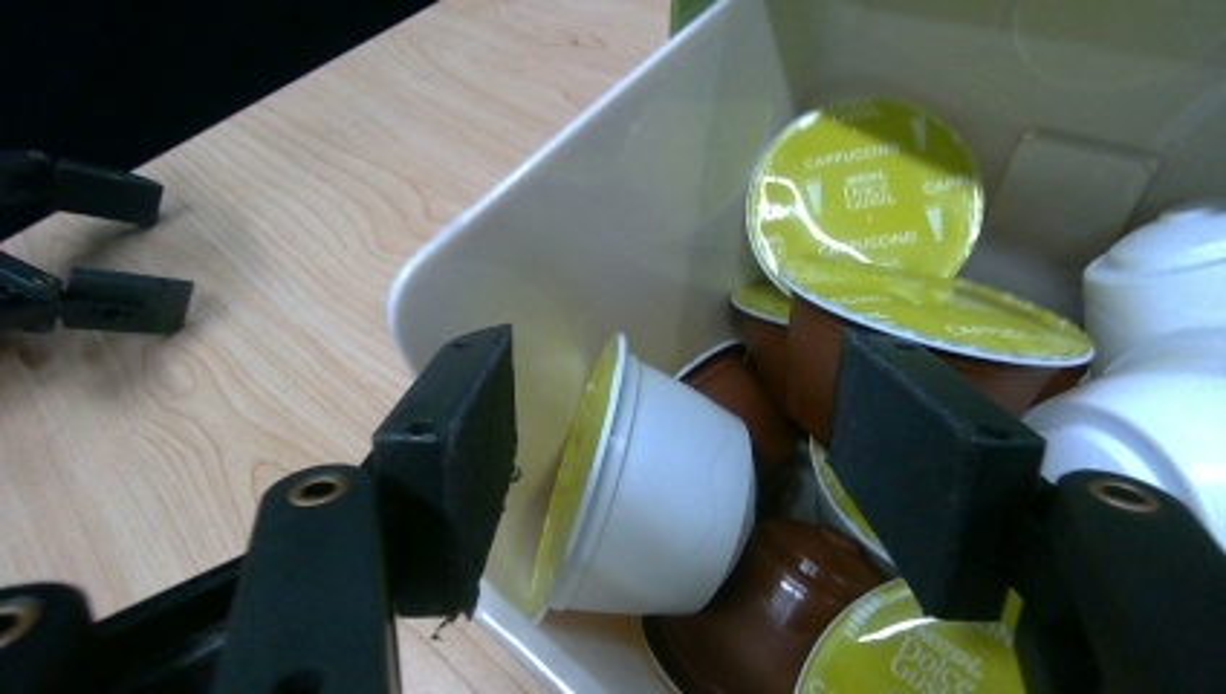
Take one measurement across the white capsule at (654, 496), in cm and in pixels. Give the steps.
Actual span ~ 4.0 cm
Opposite edges: (625, 615), (683, 382)
Span in the image = sqrt((683 - 625)**2 + (615 - 382)**2) = 240 px
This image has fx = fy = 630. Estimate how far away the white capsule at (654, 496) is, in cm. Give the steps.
Distance = focal length * actual span / span in the image = 630 * 4.0 / 240 = 10.5 cm
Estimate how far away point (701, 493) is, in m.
0.101
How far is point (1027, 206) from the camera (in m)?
0.148
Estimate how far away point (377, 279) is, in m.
0.265
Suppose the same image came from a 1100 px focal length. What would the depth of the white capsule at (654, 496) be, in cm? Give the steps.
Distance = focal length * actual span / span in the image = 1100 * 4.0 / 240 = 18.3 cm
